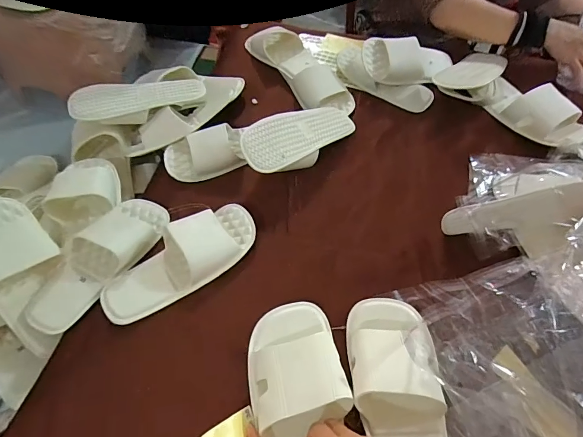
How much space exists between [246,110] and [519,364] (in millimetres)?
640

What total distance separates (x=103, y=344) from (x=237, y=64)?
619 mm

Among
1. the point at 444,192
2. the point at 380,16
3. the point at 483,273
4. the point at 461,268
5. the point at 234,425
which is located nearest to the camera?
the point at 234,425

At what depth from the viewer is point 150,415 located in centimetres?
50.1

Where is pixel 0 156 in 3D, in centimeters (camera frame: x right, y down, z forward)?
(-61.1, -13.2, 85.7)

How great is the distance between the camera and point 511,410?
0.440 m

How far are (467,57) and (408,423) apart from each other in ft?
2.426

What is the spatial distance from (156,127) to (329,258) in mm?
388

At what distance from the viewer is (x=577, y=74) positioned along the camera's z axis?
0.730 meters

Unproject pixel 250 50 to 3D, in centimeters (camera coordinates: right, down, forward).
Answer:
(-8.7, -37.3, 84.0)

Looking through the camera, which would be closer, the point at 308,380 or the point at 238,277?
the point at 308,380

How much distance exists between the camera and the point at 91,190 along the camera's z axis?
64.4cm

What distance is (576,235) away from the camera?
0.436 metres

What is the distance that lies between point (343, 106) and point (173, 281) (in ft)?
1.488

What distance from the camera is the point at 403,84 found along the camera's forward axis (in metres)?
0.741

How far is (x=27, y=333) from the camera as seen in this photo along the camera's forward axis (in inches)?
21.77

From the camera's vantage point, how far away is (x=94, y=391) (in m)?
0.503

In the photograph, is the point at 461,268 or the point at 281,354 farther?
the point at 461,268

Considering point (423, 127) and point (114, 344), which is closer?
point (114, 344)

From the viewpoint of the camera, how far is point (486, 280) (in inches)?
19.46

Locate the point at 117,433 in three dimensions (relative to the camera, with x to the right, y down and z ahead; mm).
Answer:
(-215, 268, 490)

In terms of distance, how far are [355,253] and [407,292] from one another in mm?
101

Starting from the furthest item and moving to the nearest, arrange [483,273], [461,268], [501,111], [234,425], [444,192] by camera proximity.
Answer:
[501,111] → [444,192] → [461,268] → [483,273] → [234,425]
